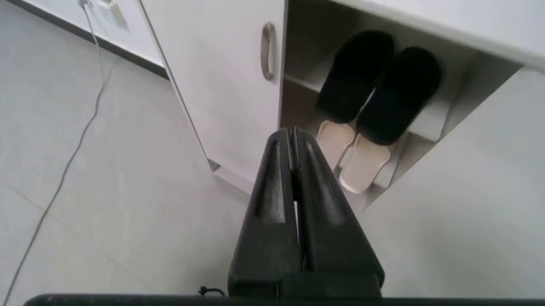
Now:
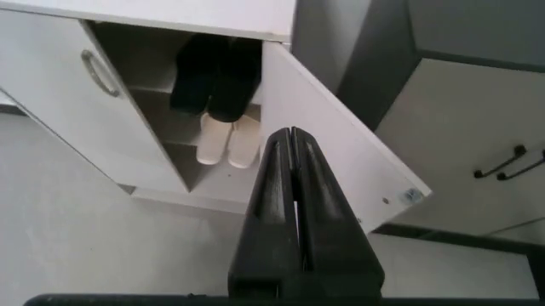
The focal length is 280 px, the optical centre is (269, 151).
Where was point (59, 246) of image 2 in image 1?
[139, 198]
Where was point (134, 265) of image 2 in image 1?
[198, 242]
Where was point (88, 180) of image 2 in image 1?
[180, 145]
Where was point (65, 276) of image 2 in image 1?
[136, 228]
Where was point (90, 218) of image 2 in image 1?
[173, 181]
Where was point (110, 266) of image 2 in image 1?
[177, 234]
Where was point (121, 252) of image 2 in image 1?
[190, 224]
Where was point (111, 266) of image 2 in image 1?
[178, 235]
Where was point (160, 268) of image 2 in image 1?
[221, 255]
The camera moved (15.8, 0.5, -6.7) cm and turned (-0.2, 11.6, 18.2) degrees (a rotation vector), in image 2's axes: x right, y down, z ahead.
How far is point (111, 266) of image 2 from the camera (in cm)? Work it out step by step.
Match in image 1: (178, 235)
Lens distortion: small
With the camera's turn undone = (178, 235) rotated by (0.2, -11.6, -18.2) degrees = (146, 276)
Disparity in x = 146 − 111 = 35 px
Pixels from centre = 146 − 269 = -123 px
Depth = (focal length × move right − pixels from centre × move ahead) / disparity = (280 × 15.8 − (-123) × (-6.7)) / 35 = (4424 − 824.1) / 35 = 3599.9 / 35 = 102.9 cm
